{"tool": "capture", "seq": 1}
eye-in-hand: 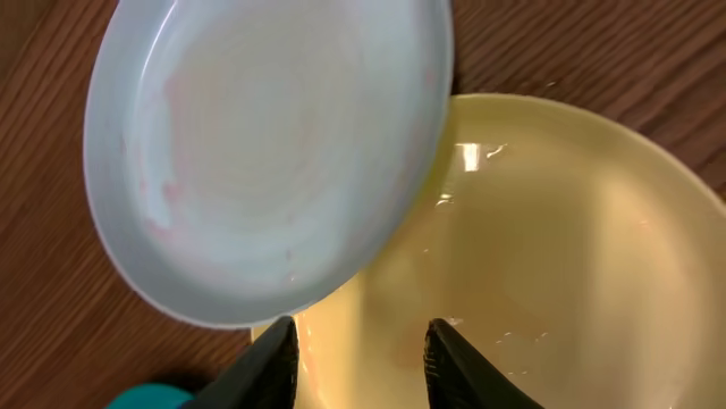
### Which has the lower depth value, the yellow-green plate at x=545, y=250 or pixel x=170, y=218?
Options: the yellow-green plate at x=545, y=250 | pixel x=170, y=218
the yellow-green plate at x=545, y=250

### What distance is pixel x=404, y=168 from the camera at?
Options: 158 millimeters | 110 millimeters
158 millimeters

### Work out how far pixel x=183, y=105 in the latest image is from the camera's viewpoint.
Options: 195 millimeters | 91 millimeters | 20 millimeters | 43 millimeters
195 millimeters

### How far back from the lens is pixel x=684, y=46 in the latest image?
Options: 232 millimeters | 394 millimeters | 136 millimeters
136 millimeters

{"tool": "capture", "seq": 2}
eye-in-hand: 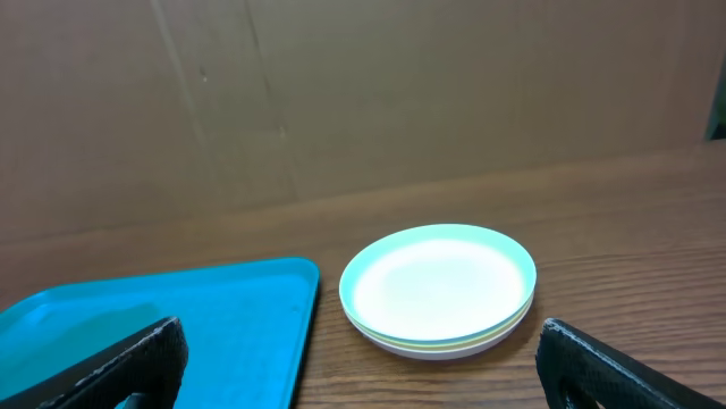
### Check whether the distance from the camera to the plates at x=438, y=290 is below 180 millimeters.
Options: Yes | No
No

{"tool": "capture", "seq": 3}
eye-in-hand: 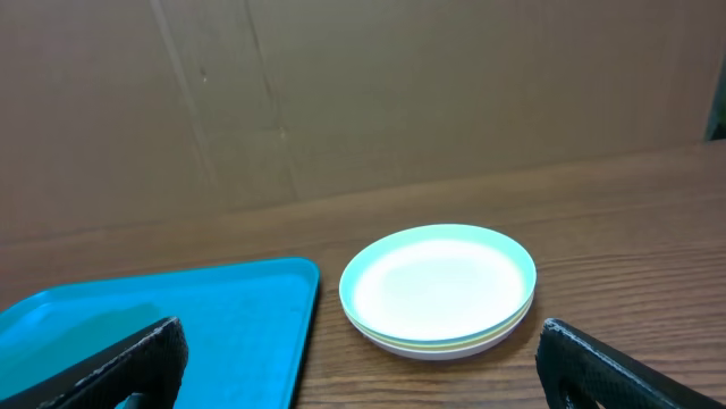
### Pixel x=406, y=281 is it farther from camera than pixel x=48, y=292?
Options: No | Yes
No

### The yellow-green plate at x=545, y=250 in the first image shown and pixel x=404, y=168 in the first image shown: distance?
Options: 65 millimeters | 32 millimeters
65 millimeters

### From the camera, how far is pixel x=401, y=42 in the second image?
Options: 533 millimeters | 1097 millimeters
533 millimeters

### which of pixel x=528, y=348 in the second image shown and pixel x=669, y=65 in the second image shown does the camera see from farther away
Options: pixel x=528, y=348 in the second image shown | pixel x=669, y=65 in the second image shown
pixel x=669, y=65 in the second image shown

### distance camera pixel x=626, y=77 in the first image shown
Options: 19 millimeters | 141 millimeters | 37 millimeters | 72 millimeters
141 millimeters

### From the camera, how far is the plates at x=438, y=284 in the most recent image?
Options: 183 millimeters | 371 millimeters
371 millimeters

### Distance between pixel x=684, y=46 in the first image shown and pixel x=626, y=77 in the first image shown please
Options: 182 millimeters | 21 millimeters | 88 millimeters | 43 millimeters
21 millimeters

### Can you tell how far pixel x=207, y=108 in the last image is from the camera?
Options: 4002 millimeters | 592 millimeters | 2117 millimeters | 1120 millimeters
592 millimeters

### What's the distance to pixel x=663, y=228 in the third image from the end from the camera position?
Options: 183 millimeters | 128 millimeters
128 millimeters

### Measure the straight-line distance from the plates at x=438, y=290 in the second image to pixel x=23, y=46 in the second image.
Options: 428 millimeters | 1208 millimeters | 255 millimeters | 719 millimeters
719 millimeters

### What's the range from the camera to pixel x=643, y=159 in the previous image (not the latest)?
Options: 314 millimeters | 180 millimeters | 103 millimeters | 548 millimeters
548 millimeters

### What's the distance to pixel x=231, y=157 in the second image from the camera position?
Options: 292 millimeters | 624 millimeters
624 millimeters

